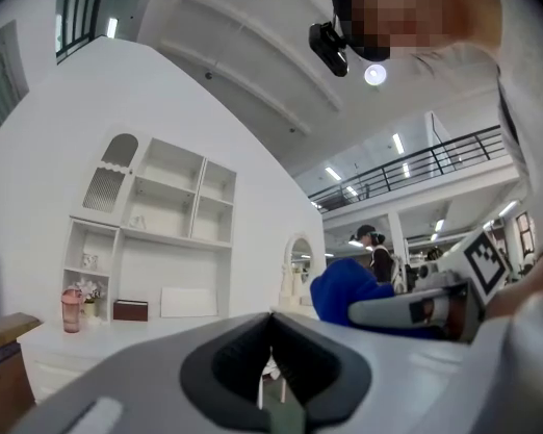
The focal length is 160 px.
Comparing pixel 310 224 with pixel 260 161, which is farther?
pixel 310 224

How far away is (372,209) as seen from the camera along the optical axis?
351.7 centimetres

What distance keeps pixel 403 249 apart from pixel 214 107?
13.429 ft

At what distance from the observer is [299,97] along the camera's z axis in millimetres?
4342

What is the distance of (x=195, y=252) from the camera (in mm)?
1093

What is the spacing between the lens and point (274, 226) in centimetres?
171.0

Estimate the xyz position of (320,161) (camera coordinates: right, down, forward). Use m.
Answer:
(1.781, -2.018, 5.464)

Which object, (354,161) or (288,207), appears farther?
(354,161)

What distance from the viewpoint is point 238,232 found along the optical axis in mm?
1368

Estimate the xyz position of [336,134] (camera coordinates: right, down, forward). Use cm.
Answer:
(224.8, -289.6, 499.8)

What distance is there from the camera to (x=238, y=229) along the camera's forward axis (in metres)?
1.377

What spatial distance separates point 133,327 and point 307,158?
6.156 metres

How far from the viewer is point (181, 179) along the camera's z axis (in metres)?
1.174

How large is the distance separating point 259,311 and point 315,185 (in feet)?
19.317

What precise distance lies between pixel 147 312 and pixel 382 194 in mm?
4483

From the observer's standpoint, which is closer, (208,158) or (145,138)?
(145,138)

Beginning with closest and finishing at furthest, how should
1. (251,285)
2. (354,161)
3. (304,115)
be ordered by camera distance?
(251,285) < (304,115) < (354,161)

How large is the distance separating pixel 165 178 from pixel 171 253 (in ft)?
1.935

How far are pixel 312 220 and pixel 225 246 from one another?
1614 mm

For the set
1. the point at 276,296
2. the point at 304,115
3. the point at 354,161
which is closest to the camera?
the point at 276,296

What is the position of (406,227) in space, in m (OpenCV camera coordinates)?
(4.111, 0.218, 3.935)

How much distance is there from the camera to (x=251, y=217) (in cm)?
152.0

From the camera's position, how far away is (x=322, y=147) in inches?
209.13
